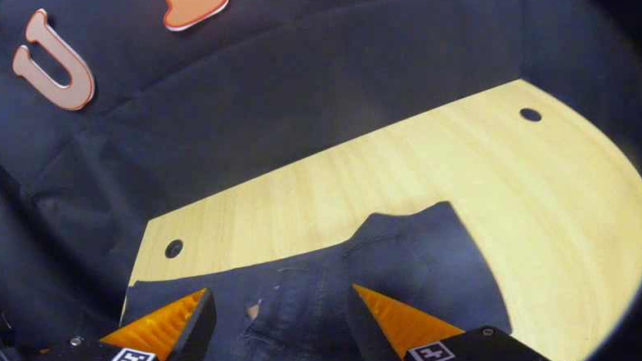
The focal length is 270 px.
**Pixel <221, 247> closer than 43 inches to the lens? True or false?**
true

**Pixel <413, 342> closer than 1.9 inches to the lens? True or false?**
false

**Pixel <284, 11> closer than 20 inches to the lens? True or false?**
true

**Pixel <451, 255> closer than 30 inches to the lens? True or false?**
true

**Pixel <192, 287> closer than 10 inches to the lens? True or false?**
false

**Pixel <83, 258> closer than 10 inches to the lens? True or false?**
false

